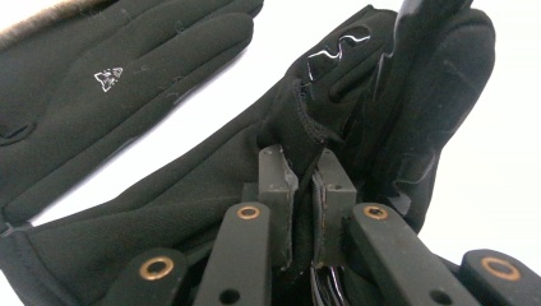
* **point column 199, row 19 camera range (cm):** 15.1
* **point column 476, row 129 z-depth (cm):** 12.9
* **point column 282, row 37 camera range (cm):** 15.5
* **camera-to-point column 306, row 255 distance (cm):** 8.0
